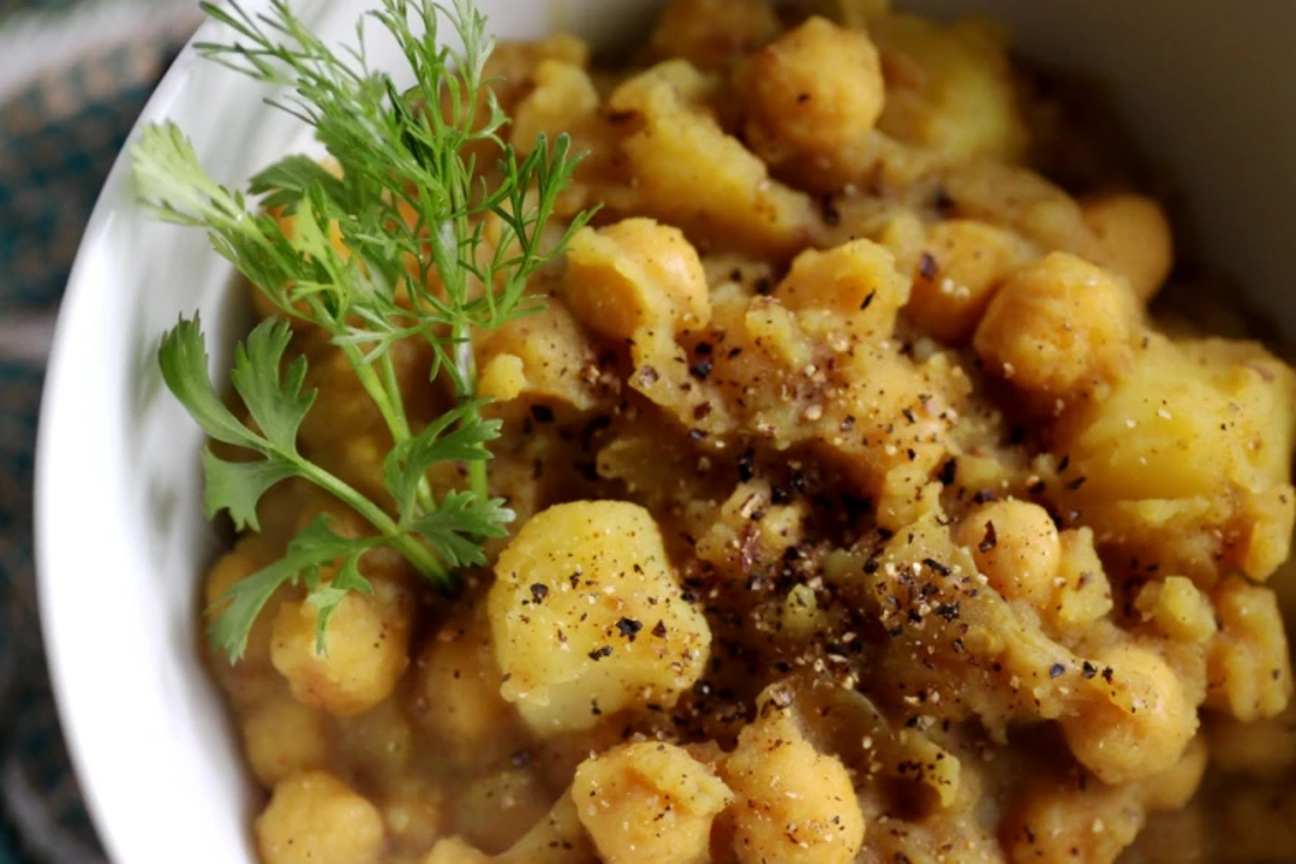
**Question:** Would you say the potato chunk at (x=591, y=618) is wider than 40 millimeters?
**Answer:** no

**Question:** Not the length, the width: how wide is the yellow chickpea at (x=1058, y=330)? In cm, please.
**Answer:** 1.1 centimeters

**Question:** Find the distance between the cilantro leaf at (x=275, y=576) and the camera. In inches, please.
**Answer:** 6.3 inches

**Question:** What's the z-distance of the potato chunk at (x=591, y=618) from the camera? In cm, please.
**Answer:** 16.0 centimeters

